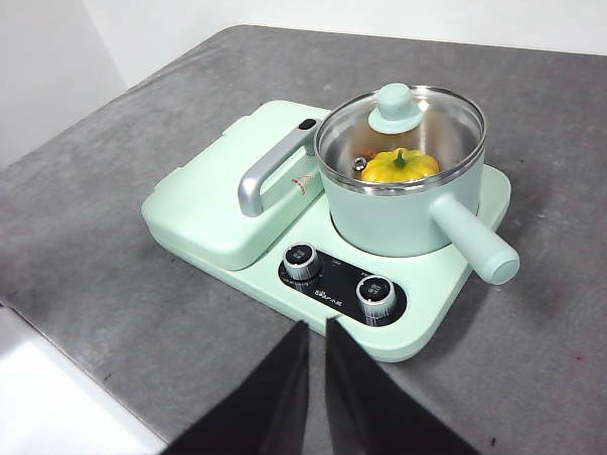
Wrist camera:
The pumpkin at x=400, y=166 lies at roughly 43.9 centimeters from the camera.
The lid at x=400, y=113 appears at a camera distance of 38.8 centimeters.
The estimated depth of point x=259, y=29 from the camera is 107.0 centimeters.
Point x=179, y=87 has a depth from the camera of 94.0 centimeters.
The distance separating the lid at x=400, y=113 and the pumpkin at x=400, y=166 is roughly 6.5 centimeters.
